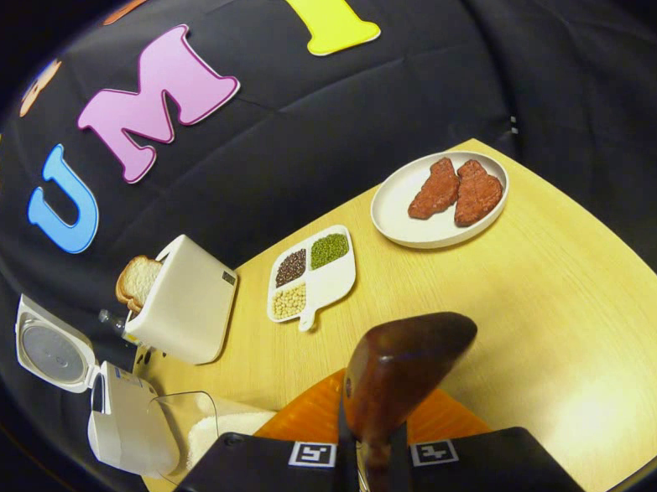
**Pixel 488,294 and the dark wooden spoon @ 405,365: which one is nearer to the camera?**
The dark wooden spoon @ 405,365.

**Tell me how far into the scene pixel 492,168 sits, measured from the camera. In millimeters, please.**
297 mm.

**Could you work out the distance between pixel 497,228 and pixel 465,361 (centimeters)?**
17.2 cm.

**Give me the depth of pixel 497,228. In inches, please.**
10.2 in.

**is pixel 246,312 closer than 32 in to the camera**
Yes.

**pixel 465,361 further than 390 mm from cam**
No.

